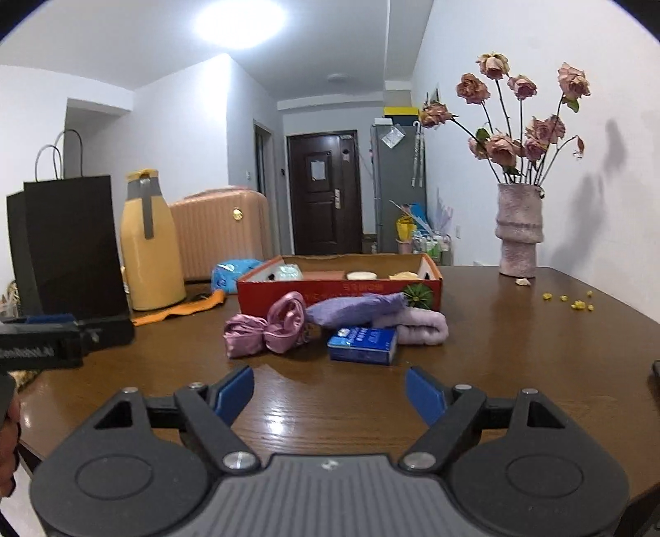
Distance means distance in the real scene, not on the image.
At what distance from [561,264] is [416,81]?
301.6 cm

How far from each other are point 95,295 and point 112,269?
81mm

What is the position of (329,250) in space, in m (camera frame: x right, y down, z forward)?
(-0.025, -0.811, 5.070)

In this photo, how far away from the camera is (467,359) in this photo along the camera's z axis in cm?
34.2

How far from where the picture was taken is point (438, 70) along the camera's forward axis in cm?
178.3

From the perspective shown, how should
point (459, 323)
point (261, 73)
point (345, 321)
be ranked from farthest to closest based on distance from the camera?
point (261, 73), point (459, 323), point (345, 321)

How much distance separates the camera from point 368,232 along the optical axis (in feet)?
16.072

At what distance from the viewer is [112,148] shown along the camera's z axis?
273.9 cm

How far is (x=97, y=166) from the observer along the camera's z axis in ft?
9.235

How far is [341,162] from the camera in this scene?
4.623 m

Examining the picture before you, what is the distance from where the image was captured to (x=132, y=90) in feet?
8.222

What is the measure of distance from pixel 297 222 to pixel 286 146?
1322 mm

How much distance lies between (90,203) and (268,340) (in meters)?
0.530

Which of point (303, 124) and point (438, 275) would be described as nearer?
point (438, 275)

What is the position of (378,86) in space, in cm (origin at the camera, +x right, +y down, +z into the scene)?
(68.4, -308.0, 364.7)

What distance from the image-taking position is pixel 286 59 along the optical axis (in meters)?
2.723

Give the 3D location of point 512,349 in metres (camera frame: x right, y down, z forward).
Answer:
(0.239, 0.066, 0.350)

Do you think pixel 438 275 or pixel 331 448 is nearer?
pixel 331 448

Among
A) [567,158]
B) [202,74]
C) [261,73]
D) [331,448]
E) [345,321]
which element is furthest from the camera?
[261,73]

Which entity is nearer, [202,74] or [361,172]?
[202,74]

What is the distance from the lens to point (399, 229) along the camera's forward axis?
2.903 m

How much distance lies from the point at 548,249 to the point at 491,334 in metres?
0.680

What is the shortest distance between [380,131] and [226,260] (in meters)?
2.812
